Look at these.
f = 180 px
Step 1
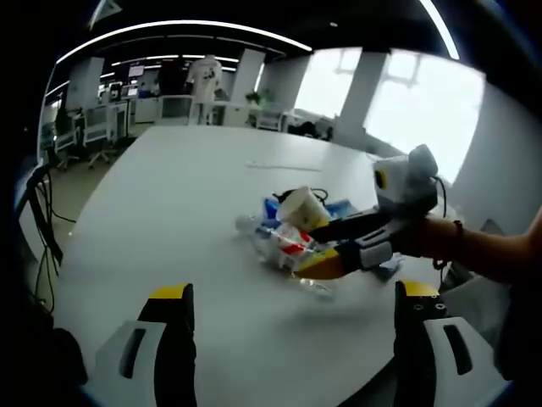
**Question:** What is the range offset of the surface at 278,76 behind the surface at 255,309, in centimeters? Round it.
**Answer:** Approximately 412 cm.

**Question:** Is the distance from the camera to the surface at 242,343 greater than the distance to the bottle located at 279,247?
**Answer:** No.

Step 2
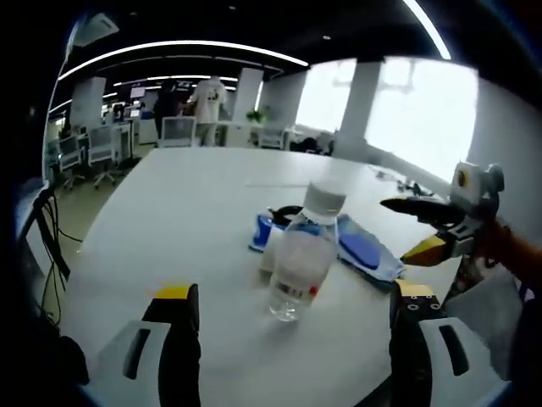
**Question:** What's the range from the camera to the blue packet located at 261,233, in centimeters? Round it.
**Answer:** Approximately 33 cm.

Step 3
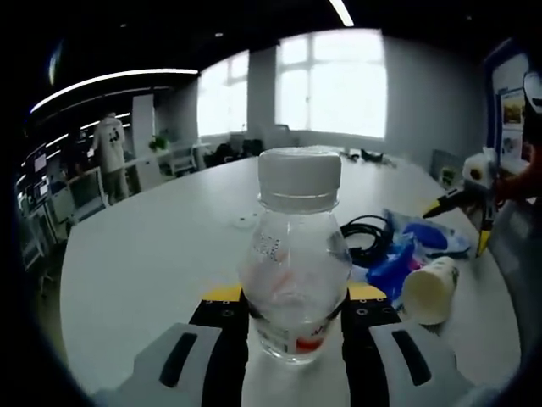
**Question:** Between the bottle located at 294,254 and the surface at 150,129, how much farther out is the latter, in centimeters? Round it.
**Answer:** Approximately 343 cm.

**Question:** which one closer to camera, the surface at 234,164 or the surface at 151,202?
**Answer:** The surface at 151,202.

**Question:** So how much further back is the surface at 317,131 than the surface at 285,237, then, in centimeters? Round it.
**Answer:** Approximately 237 cm.

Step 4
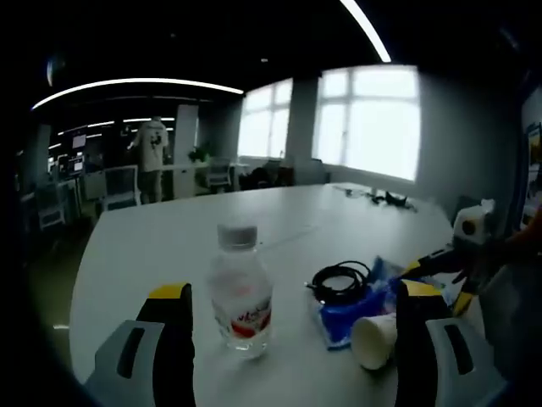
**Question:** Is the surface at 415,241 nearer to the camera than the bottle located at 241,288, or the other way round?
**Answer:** The bottle located at 241,288.

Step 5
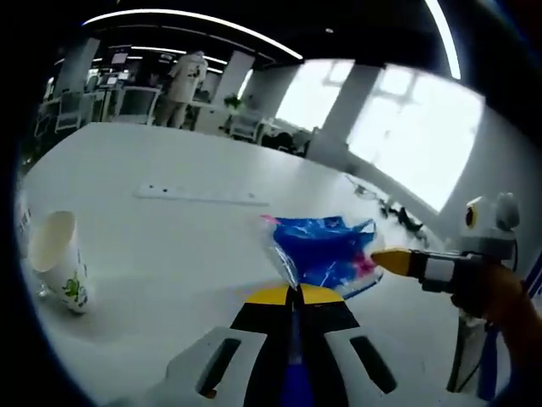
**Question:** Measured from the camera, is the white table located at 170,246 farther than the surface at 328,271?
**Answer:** Yes.

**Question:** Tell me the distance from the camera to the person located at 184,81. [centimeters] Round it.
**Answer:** Approximately 151 cm.

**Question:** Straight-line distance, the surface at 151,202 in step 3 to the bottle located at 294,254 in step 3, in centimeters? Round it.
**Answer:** Approximately 63 cm.

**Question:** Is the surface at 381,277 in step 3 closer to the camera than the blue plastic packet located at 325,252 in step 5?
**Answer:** No.

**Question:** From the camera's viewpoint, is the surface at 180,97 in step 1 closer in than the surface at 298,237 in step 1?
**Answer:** No.

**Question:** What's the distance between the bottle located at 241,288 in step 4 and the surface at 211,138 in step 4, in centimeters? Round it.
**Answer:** Approximately 603 cm.

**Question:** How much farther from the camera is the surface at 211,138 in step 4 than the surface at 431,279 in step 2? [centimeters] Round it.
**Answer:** 479 cm.

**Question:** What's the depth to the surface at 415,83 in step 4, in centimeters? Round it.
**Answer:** Approximately 156 cm.

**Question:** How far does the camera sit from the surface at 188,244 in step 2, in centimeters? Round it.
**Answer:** Approximately 28 cm.

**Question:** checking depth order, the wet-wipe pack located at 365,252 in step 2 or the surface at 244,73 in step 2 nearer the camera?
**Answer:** The wet-wipe pack located at 365,252 in step 2.

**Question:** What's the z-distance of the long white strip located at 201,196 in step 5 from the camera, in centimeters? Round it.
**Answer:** Approximately 33 cm.

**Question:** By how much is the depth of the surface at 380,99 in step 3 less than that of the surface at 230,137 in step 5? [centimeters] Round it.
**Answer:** 99 cm.

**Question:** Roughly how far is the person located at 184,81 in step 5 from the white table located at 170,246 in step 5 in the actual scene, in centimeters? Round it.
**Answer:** Approximately 237 cm.

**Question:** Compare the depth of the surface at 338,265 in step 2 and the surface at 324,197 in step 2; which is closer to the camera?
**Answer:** The surface at 324,197 in step 2.

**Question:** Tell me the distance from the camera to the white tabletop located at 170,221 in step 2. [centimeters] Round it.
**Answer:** Approximately 32 cm.

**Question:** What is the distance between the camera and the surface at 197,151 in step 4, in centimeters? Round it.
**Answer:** Approximately 302 cm.

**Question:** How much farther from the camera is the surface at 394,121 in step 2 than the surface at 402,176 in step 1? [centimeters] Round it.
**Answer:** 196 cm.

